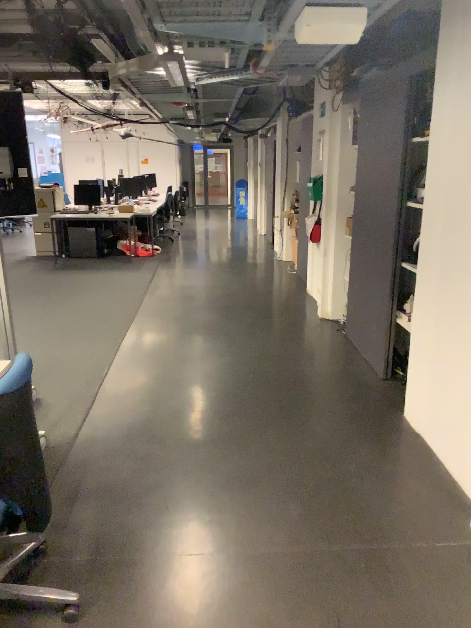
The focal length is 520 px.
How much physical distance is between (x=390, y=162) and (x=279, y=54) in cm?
103

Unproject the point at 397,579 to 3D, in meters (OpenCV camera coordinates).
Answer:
(0.62, 1.03, 1.97)

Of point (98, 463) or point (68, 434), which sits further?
point (68, 434)

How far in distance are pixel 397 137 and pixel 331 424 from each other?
1856 millimetres

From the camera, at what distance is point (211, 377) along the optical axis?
3809mm

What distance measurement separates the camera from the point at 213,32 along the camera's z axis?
256cm

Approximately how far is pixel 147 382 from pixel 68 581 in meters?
1.84

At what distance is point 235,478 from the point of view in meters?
2.60

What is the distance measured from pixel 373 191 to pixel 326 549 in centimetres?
270

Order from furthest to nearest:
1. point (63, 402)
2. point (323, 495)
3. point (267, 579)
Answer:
point (63, 402), point (323, 495), point (267, 579)

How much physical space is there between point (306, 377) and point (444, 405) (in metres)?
1.21

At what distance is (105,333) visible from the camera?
15.5 ft

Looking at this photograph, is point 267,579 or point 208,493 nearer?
point 267,579

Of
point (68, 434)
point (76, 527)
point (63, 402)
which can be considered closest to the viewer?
point (76, 527)

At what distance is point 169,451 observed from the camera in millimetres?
2844

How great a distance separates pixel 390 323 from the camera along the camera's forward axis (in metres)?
3.60

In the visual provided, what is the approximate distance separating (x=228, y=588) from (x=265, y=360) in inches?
90.6

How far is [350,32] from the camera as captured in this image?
2.13 m

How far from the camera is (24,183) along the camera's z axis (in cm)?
281

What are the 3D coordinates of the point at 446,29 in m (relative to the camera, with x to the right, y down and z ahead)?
(1.03, -1.34, 2.52)

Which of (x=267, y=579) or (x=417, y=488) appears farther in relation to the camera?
(x=417, y=488)

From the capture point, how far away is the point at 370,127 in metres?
3.92

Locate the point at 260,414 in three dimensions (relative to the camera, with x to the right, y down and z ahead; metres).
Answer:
(0.16, 0.67, 3.25)
